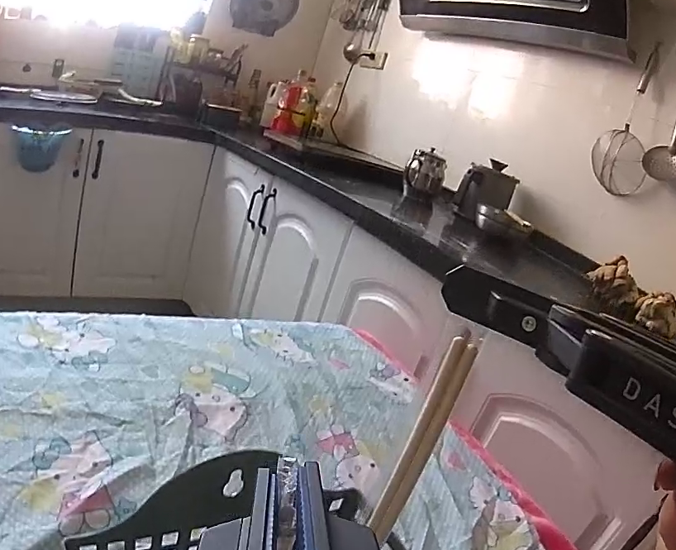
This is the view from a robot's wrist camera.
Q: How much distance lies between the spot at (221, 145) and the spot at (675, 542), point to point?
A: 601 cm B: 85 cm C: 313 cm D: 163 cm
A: D
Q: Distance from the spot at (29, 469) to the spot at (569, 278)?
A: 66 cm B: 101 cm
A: B
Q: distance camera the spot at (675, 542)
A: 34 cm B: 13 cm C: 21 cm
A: B
